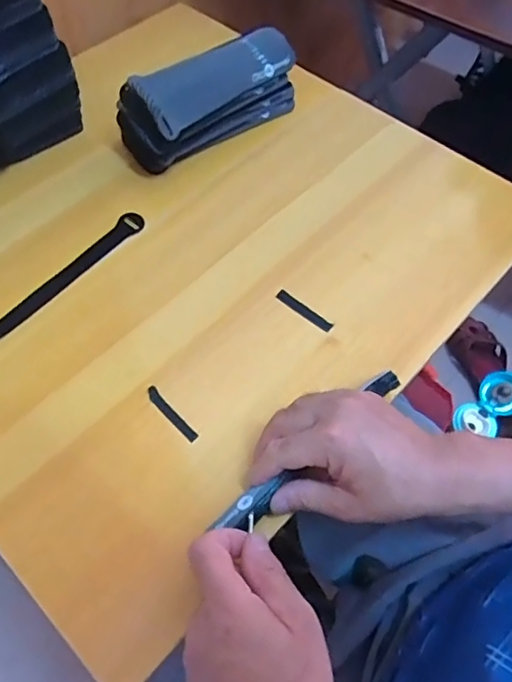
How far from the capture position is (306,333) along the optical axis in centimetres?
47.8

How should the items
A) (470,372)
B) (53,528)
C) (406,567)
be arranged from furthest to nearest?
1. (470,372)
2. (406,567)
3. (53,528)

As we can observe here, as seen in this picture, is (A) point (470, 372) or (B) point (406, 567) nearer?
(B) point (406, 567)

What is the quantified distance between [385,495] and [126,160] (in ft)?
1.49

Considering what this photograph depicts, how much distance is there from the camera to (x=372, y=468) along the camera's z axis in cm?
33.4

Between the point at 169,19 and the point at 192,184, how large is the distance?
27.2 centimetres

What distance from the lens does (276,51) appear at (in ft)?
1.90

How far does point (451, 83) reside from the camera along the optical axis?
1.34m

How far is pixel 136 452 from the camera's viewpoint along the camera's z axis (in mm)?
416

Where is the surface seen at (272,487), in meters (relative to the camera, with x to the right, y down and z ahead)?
(0.012, 0.107, 0.381)

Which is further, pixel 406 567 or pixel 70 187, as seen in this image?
pixel 70 187

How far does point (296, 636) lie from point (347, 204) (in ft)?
1.38

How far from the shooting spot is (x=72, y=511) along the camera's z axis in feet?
1.27

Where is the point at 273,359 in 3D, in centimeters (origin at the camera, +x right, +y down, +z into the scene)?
(1.5, 1.7, 46.6)

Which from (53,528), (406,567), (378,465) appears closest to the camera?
(378,465)

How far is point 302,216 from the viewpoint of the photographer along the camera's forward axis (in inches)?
21.53

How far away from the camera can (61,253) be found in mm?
533

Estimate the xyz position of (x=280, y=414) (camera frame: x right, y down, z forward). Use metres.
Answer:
(0.017, 0.053, 0.375)

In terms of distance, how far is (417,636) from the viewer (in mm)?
371

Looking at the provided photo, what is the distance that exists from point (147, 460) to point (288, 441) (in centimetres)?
12.5

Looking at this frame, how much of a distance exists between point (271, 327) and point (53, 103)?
328 mm

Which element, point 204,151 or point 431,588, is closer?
point 431,588

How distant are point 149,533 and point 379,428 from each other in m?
0.19
